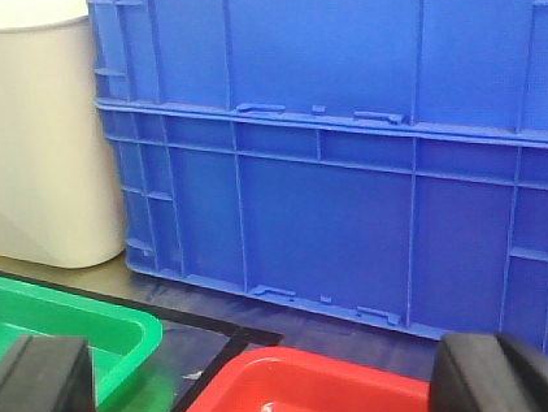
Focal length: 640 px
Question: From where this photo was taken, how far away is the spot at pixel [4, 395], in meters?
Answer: 0.093 meters

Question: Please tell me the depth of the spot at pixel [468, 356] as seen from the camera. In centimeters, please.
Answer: 10.7 centimeters

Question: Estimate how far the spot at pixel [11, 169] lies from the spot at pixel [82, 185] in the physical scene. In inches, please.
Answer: 2.6 inches

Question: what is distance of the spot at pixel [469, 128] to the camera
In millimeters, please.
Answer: 419 millimeters

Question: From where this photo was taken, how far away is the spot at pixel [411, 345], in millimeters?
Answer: 486 millimeters

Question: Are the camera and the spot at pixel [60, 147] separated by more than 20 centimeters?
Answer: Yes

